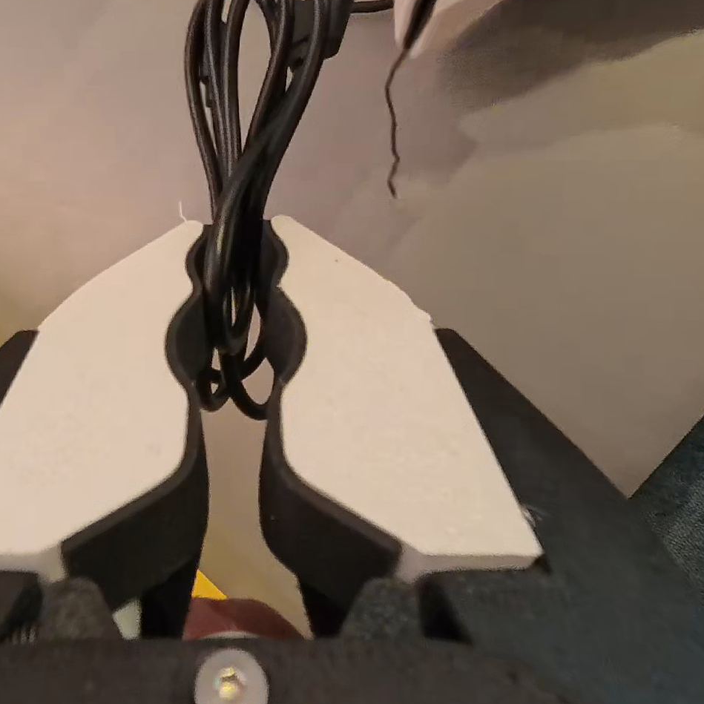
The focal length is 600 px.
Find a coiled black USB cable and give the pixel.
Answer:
(252, 71)

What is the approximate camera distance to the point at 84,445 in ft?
0.235

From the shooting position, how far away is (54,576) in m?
0.060

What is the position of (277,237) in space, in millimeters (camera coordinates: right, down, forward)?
(-15, -22, 113)

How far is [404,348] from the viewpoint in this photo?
9.4cm

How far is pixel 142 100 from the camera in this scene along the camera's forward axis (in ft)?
0.788

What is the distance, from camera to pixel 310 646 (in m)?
0.056

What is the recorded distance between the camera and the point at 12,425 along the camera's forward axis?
7.2 cm

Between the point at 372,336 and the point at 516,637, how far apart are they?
0.044 metres

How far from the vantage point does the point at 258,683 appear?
53mm

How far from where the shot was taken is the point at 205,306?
108 mm

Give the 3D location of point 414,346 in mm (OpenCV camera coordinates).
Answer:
(8, -2, 94)
